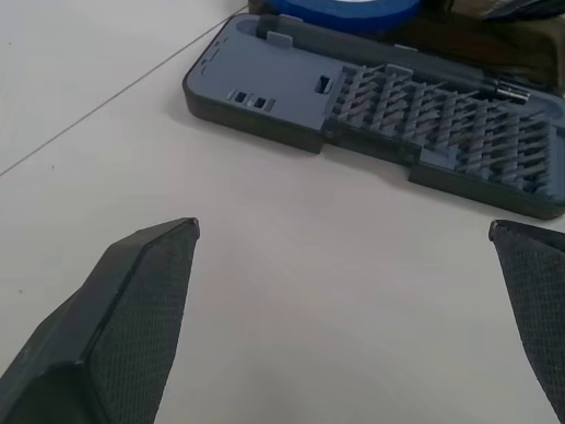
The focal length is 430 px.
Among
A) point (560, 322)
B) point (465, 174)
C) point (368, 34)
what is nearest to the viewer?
point (560, 322)

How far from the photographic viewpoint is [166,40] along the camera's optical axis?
0.272 metres

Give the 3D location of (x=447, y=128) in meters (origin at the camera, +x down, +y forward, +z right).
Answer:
(-0.042, 0.212, 0.083)

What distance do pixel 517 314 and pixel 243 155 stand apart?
0.160 meters

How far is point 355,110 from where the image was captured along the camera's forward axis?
21.8 centimetres

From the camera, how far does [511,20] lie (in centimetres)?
27.6

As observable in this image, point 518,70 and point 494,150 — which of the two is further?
point 518,70

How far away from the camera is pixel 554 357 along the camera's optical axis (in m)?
0.074

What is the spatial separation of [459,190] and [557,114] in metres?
0.074

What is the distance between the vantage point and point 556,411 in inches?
2.91

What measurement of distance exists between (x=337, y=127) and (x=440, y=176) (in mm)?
57

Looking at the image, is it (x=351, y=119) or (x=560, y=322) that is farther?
(x=351, y=119)

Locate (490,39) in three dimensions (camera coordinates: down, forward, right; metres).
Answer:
(-0.116, 0.277, 0.139)

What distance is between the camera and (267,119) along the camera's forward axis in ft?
0.717

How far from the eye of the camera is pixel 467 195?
20.9 centimetres

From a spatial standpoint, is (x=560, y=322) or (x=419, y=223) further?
(x=419, y=223)

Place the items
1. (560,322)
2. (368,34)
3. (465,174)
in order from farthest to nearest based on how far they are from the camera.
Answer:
1. (368,34)
2. (465,174)
3. (560,322)

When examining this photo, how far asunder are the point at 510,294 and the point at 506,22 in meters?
0.258

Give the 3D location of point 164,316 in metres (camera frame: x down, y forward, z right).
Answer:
(0.019, 0.081, -0.022)

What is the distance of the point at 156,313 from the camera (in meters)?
0.078

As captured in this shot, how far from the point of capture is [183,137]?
0.229 metres

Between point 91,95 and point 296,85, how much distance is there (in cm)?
11.5

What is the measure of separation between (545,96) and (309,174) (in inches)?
5.49
